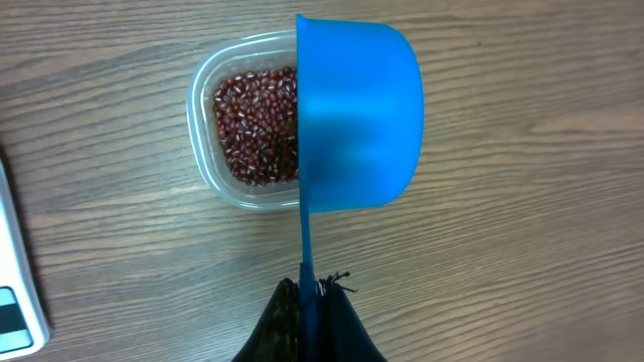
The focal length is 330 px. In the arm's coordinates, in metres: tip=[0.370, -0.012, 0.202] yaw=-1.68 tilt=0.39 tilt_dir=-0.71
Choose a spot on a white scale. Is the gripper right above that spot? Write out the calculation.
White scale: pixel (23, 323)
Spot straight below the gripper: (274, 208)
Error right in the image ~ -0.190 m
Error up in the image ~ -0.094 m
Image right, in the arm's axes = (cos(yaw), sin(yaw)) = (cos(-1.68), sin(-1.68)) = (-0.109, -0.994)
Image up, in the arm's axes = (-sin(yaw), cos(yaw)) = (0.994, -0.109)
Move = error right * image right + error up * image up = -0.190 * (-0.109, -0.994) + (-0.094) * (0.994, -0.109) = (-0.073, 0.199) m
Goal = tip + move = (0.370, -0.012) + (-0.073, 0.199) = (0.297, 0.187) m
Length of the move = sqrt((-0.073)**2 + 0.199**2) = 0.212 m
Lined up (within 0.02 m)? 0.212 >= 0.02, so no
